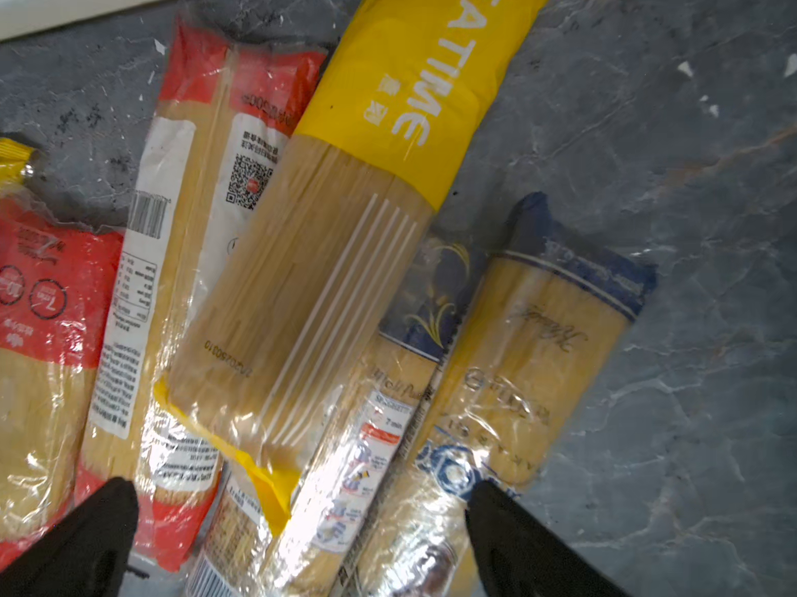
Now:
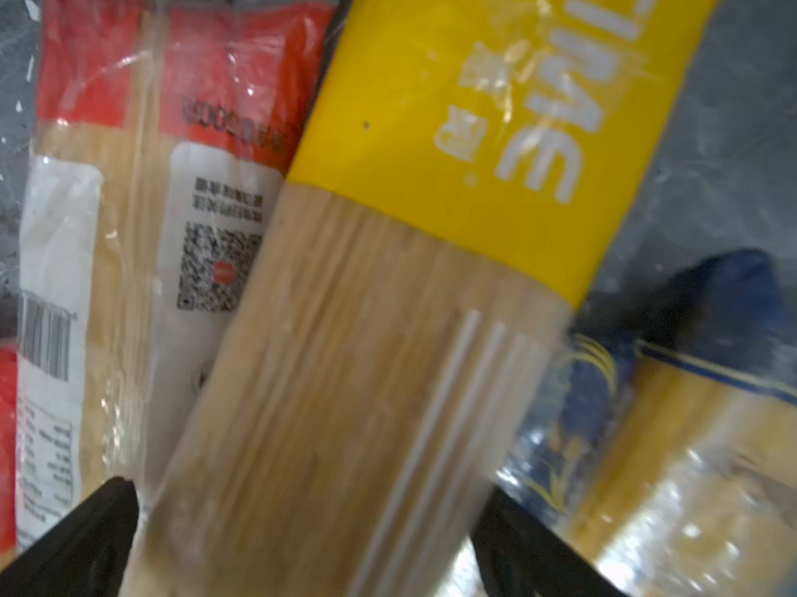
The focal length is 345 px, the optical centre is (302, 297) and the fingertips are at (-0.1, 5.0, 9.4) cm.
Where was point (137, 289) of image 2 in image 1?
[206, 188]
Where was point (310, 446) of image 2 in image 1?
[292, 257]
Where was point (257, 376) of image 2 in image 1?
[267, 226]
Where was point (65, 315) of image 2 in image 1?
[164, 200]
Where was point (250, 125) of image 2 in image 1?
[275, 109]
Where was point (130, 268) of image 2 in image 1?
[203, 176]
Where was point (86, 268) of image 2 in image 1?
[180, 174]
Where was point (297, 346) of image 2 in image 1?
[290, 208]
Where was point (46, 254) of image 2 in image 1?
[157, 168]
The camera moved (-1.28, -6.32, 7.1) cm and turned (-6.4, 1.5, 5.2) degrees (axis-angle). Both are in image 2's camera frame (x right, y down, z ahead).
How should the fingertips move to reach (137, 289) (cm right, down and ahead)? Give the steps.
Same point in image 1: (206, 188)
Lens distortion: small, but non-square pixels can throw off triangulation
Depth: about 9.4 cm
Right of the camera = (x - centre x) * depth / focal length = (137 - 302) * 9.4 / 345 = -4.5 cm
Down from the camera = (y - centre y) * depth / focal length = (289 - 297) * 9.4 / 345 = -0.2 cm
From the fingertips = (right, down, depth) - fingertips = (-4.5, -0.2, 9.4) - (-0.1, 5.0, 9.4) = (-4.4, -5.2, 0.0) cm
Between the fingers? no
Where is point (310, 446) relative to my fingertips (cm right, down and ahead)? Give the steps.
Same point in image 1: (292, 257)
Lens distortion: small
Without the rotation = (292, 257) rotated by (6.4, -1.5, -5.2) degrees = (277, 219)
Shift in y = 219 - 446 = -227 px
Pixels from centre = 219 - 297 = -78 px
Depth = (focal length * move down - pixels from centre * move ahead) / shift = (345 * (-6.32) - (-78) * 7.1) / (-227) = (-2180.4 - (-553.8)) / (-227) = -1626.6 / (-227) = 7.2 cm
Right of the camera: about 0.2 cm
Down from the camera: about 2.9 cm
From the fingertips = (right, down, depth) - fingertips = (0.2, 2.9, 7.2) - (-0.1, 5.0, 9.4) = (0.3, -2.1, -2.2) cm
Between the fingers? no
